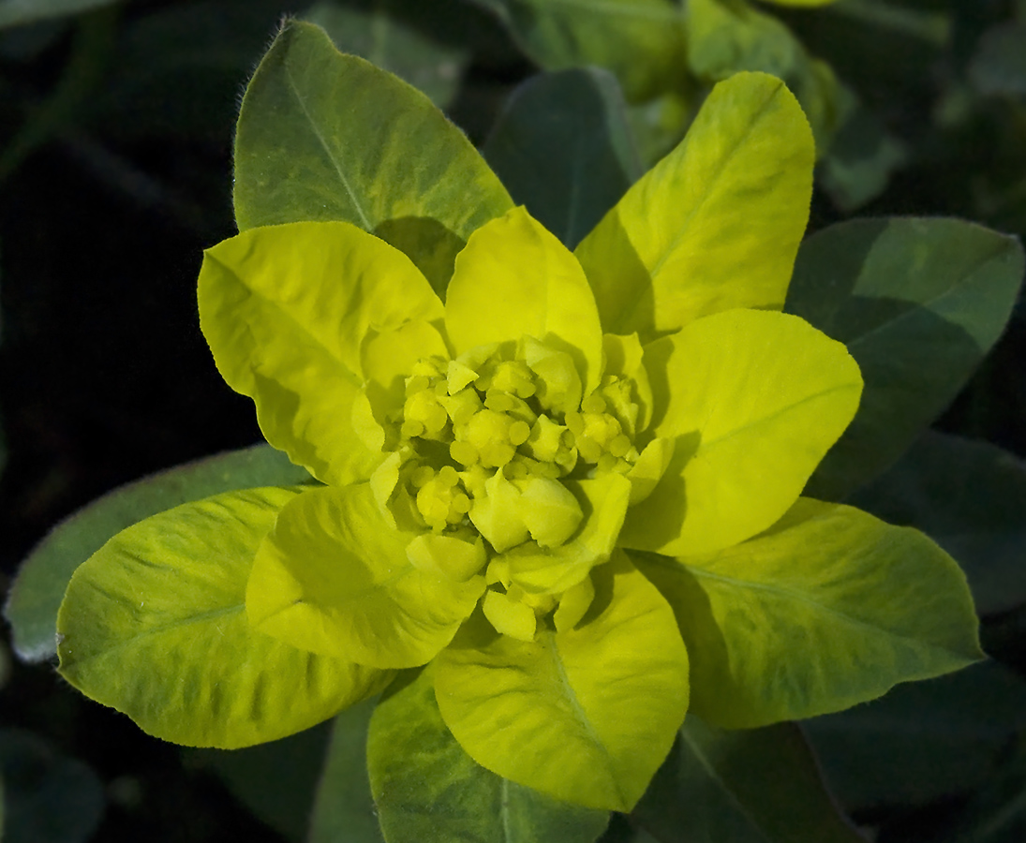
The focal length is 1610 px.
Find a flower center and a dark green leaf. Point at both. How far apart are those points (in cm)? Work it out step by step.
Flower center: at (506, 458), depth: about 10.8 cm
Dark green leaf: at (356, 154), depth: about 11.8 cm
Offset across the image: about 2.5 cm
Depth offset = 11.8 - 10.8 = 1.0 cm
Distance = sqrt(offset across the image^2 + depth offset^2) = sqrt(2.5^2 + 1.0^2) = 2.7 cm
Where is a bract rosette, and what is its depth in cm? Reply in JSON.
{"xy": [560, 474], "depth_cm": 11.0}
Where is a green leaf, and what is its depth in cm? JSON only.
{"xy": [813, 615], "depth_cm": 11.2}
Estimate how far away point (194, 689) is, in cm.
10.7
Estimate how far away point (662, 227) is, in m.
0.11
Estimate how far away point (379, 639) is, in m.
0.10
